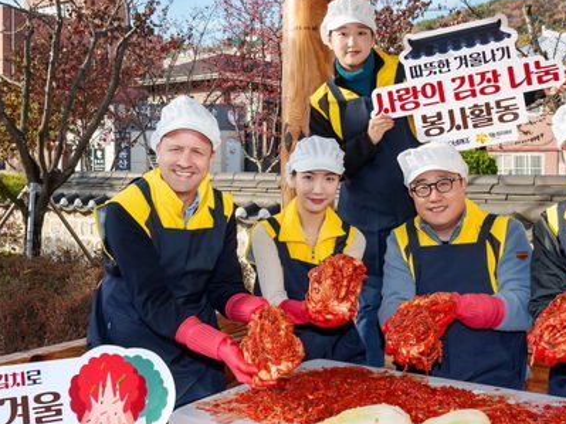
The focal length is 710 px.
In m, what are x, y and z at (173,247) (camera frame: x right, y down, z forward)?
(-0.51, 0.17, 3.37)

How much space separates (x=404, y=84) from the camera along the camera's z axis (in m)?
3.74

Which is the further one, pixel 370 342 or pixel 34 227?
pixel 34 227

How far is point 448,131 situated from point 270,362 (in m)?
1.67

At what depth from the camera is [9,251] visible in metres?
11.8

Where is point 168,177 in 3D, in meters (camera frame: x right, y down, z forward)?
(-0.53, -0.16, 3.36)

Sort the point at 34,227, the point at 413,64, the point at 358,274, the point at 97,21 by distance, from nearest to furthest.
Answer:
the point at 358,274, the point at 413,64, the point at 34,227, the point at 97,21

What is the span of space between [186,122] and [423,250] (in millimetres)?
1323

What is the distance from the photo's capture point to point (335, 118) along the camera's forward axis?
4.09 metres

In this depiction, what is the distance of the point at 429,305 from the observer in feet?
9.75

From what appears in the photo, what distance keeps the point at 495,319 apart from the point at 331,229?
40.2 inches

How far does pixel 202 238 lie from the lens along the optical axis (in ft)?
11.3

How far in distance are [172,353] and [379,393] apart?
1.14 m

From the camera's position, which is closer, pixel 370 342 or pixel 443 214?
pixel 443 214

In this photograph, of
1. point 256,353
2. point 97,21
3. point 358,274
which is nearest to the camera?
point 256,353

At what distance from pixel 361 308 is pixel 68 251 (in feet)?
23.6

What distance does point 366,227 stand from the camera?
4.15 meters

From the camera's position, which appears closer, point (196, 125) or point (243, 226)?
point (196, 125)

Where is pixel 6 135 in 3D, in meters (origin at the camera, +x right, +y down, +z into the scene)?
(-4.85, -1.34, 12.90)

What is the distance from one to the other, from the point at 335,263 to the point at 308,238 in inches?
23.5

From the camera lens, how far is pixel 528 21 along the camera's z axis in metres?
12.9

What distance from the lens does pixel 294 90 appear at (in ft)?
15.9

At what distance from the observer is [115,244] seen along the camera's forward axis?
321 centimetres
